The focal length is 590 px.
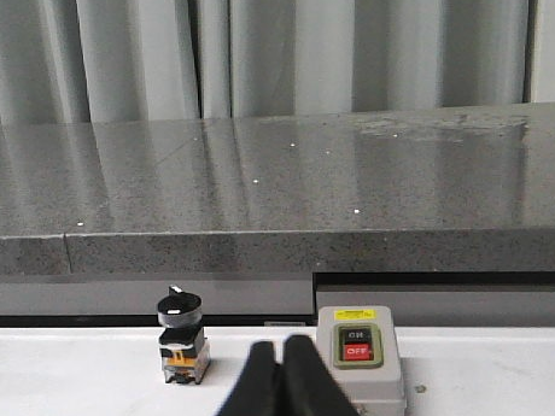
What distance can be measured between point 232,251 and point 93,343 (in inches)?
6.08

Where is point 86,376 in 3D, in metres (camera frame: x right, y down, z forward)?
(-0.158, 0.140, 0.490)

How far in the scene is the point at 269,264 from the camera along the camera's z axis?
1.714 feet

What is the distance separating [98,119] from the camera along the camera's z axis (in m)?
1.170

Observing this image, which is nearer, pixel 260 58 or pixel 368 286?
pixel 368 286

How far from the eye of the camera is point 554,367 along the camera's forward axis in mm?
458

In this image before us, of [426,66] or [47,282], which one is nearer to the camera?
[47,282]

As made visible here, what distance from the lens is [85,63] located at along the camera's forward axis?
113.6 cm

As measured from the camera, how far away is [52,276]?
1.861ft

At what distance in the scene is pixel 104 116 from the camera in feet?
3.852

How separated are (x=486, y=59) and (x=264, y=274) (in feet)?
2.456

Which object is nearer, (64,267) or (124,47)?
(64,267)

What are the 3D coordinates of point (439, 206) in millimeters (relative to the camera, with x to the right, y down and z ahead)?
(150, -1, 550)

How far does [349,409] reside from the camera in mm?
85

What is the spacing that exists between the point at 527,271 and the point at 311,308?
7.50 inches

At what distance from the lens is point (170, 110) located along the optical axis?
3.773ft

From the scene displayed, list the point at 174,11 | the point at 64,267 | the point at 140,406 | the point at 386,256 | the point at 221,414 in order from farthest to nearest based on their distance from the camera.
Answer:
the point at 174,11
the point at 64,267
the point at 386,256
the point at 140,406
the point at 221,414

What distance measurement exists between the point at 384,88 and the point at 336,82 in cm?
10.3

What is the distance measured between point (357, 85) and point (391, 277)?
66.1cm

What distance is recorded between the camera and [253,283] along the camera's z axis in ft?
1.792

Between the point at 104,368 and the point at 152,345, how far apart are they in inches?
1.85

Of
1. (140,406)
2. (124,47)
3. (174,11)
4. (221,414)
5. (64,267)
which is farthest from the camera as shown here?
(124,47)

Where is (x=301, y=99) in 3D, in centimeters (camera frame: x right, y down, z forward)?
(4.6, -21.3, 117.1)
